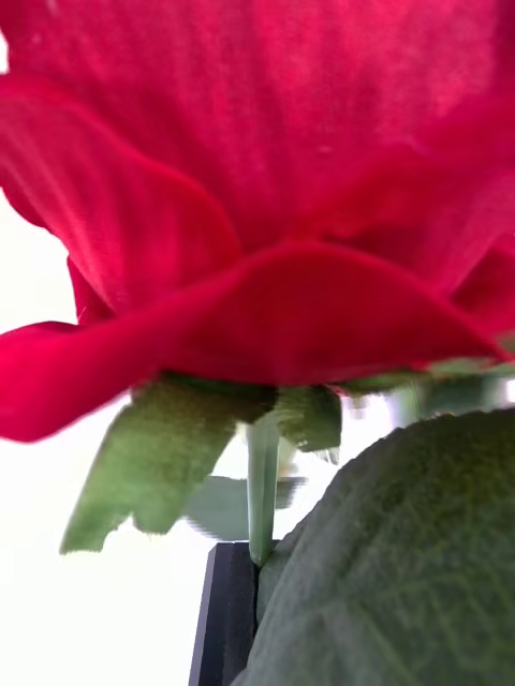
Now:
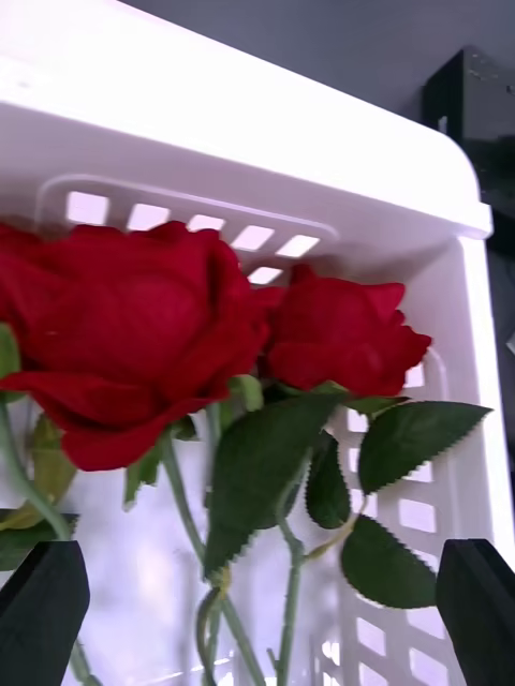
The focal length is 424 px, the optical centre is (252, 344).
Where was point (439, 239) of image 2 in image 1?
out of view
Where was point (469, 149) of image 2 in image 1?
out of view
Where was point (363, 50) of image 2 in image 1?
out of view
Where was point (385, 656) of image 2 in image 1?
out of view
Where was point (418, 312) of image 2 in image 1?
out of view
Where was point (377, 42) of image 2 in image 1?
out of view
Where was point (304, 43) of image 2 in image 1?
out of view
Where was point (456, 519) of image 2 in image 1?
out of view
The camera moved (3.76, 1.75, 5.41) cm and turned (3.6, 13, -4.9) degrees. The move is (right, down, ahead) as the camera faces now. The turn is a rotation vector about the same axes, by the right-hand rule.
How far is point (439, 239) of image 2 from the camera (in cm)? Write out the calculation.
Same point in image 1: out of view, so can't triangulate
Depth ≈ 21.0 cm
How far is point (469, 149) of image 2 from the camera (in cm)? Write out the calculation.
Same point in image 1: out of view, so can't triangulate
Depth ≈ 137.1 cm
